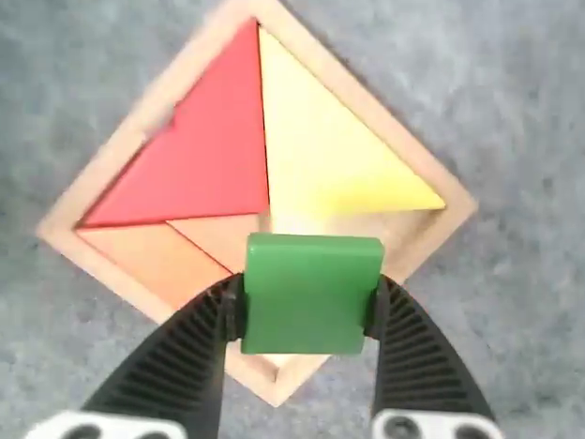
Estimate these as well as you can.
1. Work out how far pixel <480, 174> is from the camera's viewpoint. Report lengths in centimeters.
Close to 17.2 centimeters.
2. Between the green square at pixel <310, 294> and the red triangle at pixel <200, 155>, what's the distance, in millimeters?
Just about 70 millimeters.
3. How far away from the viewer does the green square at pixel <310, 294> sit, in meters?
I'd say 0.122 meters.
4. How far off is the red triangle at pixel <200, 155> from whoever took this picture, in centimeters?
I'd estimate 15.8 centimeters.
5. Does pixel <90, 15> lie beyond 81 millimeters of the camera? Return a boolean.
true
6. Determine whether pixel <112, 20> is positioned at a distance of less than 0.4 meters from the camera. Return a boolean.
true
